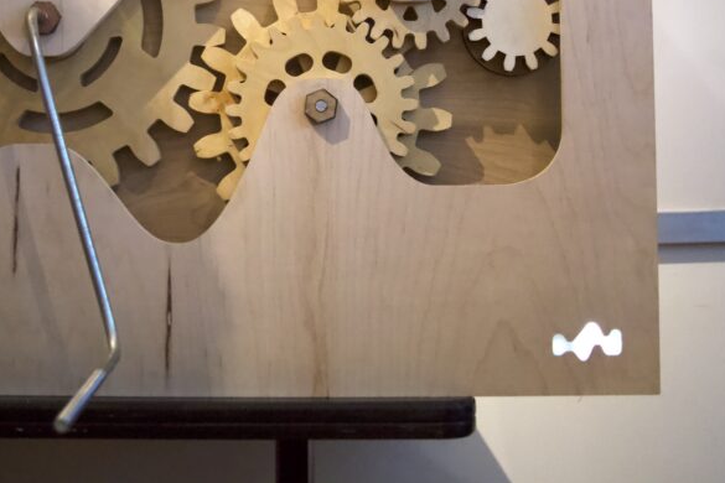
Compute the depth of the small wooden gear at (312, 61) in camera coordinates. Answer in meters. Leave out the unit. 1.252
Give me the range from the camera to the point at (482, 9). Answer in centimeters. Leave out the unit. 125.9
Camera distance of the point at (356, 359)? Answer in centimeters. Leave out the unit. 118.5
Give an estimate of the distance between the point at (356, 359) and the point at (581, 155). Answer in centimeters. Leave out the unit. 25.7
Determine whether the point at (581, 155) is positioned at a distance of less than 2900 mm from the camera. Yes
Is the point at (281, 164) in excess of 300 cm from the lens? No
